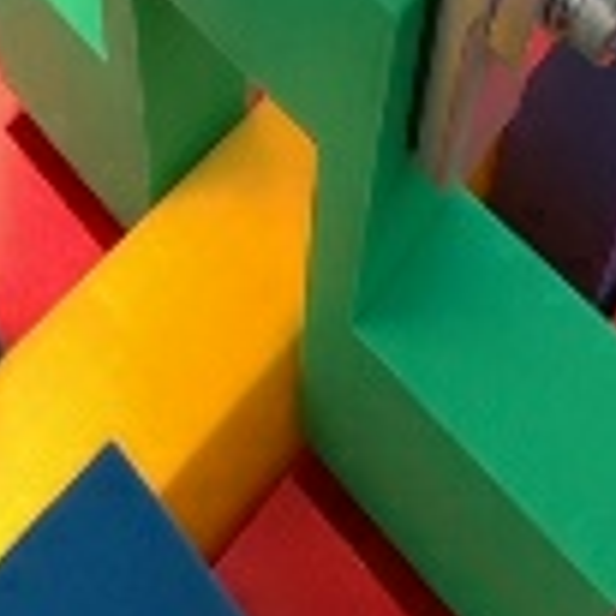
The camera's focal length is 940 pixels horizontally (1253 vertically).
<question>Tell which is farther away: the point at x=134, y=529 or the point at x=260, y=397.</question>
<answer>Farther: the point at x=260, y=397</answer>
<question>So is the point at x=260, y=182 further from the camera than 0.43 metres, would you say? True or false?</question>
<answer>false</answer>
<question>Estimate how far from the lens the point at x=499, y=2 is. Report lengths in metres.</question>
<answer>Depth: 0.109 metres.</answer>
<question>What's the camera depth reading for the point at x=92, y=427 (metres)?</question>
<answer>Around 0.166 metres.</answer>
